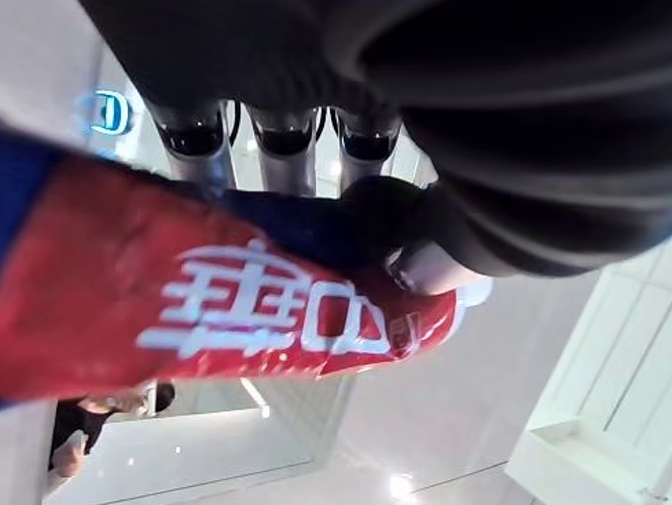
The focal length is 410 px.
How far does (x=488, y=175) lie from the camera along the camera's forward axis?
0.202ft

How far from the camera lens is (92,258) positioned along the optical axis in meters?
0.06

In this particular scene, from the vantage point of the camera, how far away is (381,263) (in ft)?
0.33

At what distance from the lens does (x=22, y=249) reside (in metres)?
0.06

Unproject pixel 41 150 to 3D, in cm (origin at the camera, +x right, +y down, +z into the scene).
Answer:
(-4.3, -1.5, 6.4)

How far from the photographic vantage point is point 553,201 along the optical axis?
0.06 meters

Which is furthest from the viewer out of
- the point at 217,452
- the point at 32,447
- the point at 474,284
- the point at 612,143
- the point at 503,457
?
the point at 503,457

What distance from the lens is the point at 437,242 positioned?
0.09m

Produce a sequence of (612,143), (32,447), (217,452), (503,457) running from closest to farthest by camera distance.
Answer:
(612,143) → (32,447) → (217,452) → (503,457)

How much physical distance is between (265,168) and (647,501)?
6.203ft

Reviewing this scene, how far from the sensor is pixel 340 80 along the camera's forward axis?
0.232 feet

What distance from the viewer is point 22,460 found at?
54.4cm

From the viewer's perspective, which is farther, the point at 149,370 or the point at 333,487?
the point at 333,487

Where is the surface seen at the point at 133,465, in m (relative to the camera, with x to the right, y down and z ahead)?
(-0.331, 0.350, 0.658)

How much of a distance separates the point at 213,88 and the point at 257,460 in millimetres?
894

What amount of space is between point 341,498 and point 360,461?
106 mm

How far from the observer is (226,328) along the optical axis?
0.07 meters

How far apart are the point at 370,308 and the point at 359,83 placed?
0.05 m

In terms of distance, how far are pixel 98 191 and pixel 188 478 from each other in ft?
2.72

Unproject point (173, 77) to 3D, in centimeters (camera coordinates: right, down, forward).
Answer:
(-2.6, -2.8, 7.2)

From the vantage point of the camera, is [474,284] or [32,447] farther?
[32,447]

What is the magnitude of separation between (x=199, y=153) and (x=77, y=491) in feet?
2.37

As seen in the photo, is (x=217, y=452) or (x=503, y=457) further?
(x=503, y=457)
